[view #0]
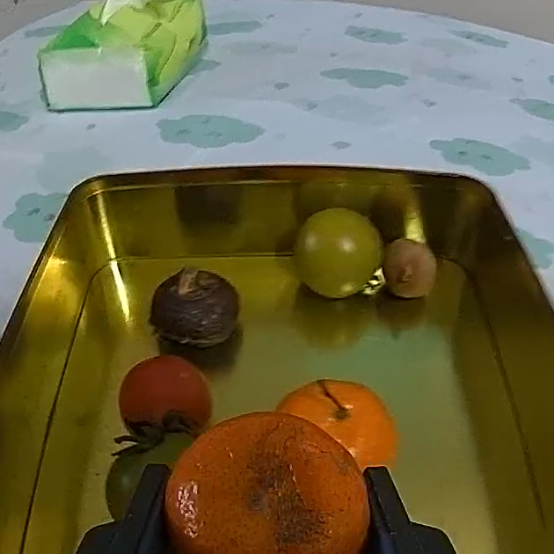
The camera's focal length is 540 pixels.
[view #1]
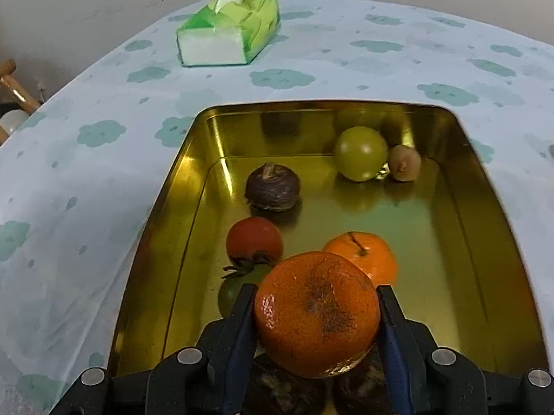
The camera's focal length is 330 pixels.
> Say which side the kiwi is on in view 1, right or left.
right
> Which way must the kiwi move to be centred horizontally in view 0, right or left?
left
